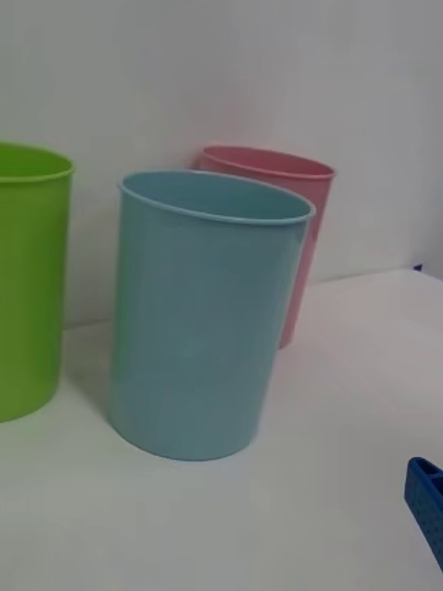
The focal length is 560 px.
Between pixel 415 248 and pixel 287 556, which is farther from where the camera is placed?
pixel 415 248

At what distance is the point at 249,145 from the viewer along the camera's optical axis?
0.749 meters

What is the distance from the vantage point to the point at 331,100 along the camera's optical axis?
805 mm

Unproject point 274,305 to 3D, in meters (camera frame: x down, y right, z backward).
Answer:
(0.009, 0.043, -0.457)

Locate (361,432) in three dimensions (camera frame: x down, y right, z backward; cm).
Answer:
(14.1, 14.3, -57.4)

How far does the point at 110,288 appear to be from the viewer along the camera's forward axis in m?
0.703

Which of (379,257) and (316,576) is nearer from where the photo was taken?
(316,576)

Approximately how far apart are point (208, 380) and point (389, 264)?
0.703m

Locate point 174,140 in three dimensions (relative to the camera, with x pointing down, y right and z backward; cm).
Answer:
(-18.4, -5.6, -67.4)

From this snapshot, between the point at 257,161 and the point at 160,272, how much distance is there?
362mm

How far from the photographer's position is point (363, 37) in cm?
79.2

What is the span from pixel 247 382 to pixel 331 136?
1.609 ft

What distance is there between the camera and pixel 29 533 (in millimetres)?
389

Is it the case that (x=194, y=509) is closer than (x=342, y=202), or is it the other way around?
(x=194, y=509)

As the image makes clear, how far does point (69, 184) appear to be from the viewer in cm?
46.7

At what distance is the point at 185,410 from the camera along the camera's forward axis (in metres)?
0.470

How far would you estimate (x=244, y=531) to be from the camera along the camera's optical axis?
41.9cm

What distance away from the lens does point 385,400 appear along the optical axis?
64.1 cm

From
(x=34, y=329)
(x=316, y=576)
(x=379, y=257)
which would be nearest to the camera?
(x=316, y=576)

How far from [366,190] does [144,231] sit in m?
0.604

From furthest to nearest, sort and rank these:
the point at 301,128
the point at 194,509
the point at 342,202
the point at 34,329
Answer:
the point at 342,202
the point at 301,128
the point at 34,329
the point at 194,509

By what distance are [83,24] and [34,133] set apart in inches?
4.56

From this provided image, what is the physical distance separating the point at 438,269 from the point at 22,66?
3.060 ft
